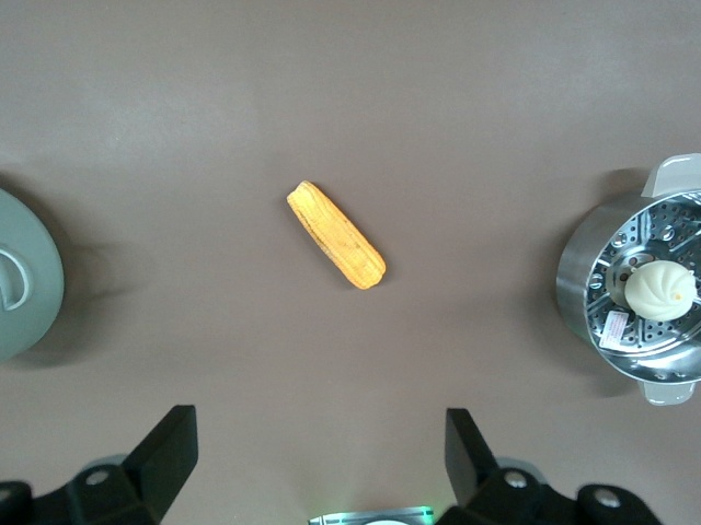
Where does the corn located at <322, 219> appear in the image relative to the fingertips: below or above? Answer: above
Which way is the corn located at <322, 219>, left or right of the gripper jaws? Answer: left
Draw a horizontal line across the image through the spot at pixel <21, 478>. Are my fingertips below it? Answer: no
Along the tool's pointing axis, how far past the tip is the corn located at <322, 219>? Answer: 35.6 centimeters
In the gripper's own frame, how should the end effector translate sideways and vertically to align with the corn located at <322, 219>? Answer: left by 2.3 centimeters, up by 7.3 centimeters
